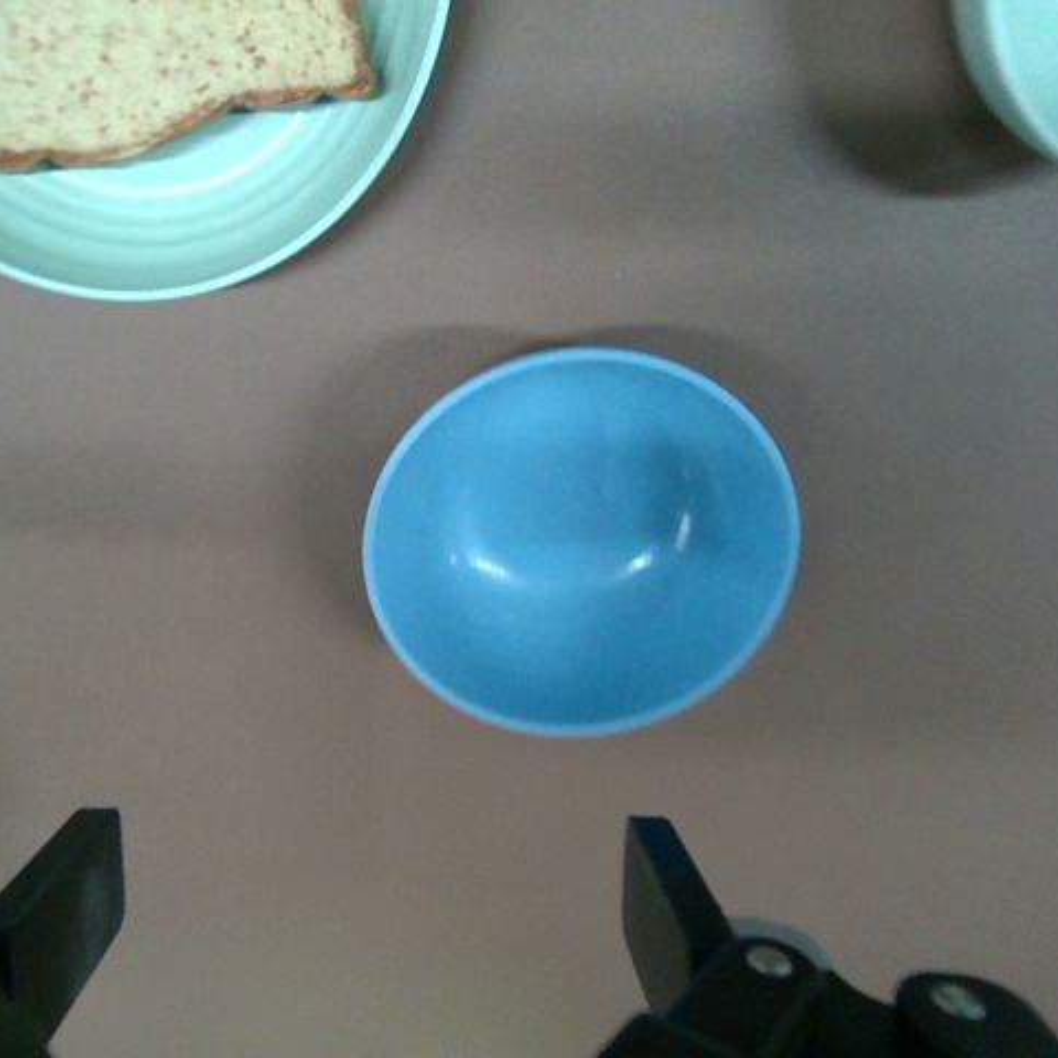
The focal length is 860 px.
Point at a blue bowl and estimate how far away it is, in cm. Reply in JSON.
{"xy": [580, 538], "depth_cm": 31.5}
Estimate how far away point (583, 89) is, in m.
0.26
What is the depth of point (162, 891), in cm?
41.6
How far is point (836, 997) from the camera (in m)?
0.10
